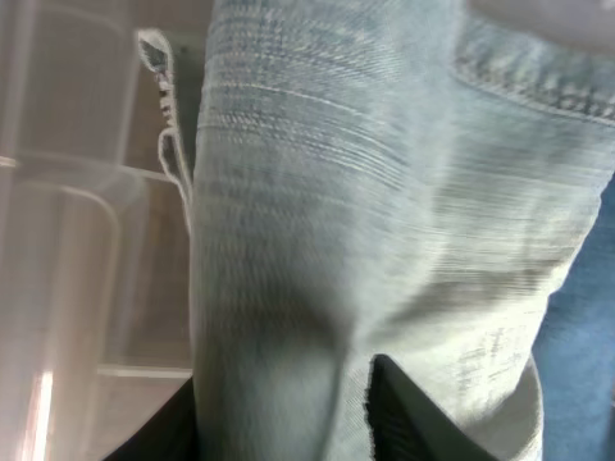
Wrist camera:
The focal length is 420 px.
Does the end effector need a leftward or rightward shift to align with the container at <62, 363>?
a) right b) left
b)
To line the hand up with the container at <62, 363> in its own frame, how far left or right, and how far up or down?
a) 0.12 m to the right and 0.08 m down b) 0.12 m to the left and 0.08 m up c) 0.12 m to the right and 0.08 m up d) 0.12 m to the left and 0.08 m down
d)
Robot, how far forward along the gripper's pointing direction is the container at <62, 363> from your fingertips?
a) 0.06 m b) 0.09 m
b)
